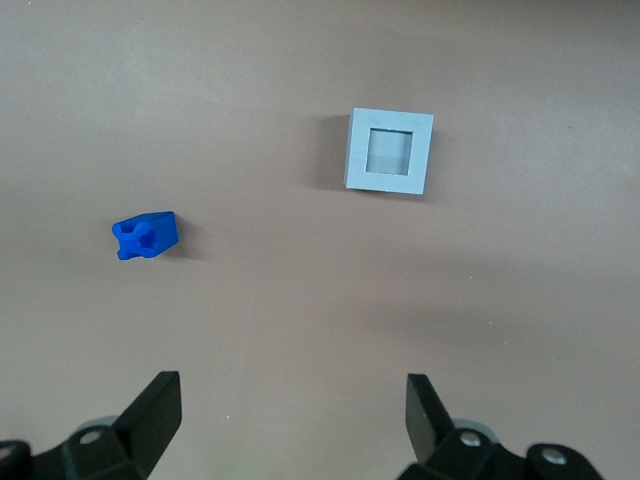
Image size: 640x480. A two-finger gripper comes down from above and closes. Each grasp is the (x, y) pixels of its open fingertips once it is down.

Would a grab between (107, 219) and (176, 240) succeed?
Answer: Yes

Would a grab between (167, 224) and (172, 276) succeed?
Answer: No

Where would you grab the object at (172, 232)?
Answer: [[132, 203], [152, 268]]

